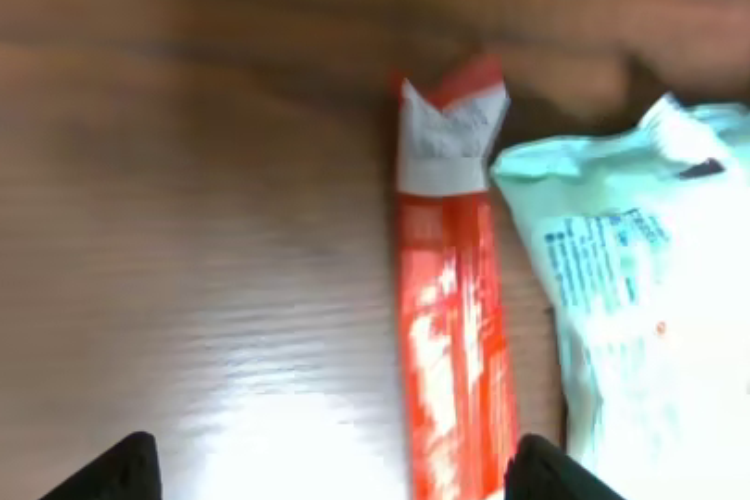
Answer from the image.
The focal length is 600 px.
If the end effector travels 10 centimetres straight along where it's pointed, does it stop short of the pale green packet at pixel (695, 312)?
No
With a tolerance of 2 centimetres, is the gripper pointed at the red stick packet at pixel (445, 356)?
No
Depth reading at the red stick packet at pixel (445, 356)? A rough figure will do. Spell it out.
Fourteen centimetres
Determine the left-right offset of the pale green packet at pixel (695, 312) from the fingertips. A rough figure will do. Spell it out.
Eight centimetres right
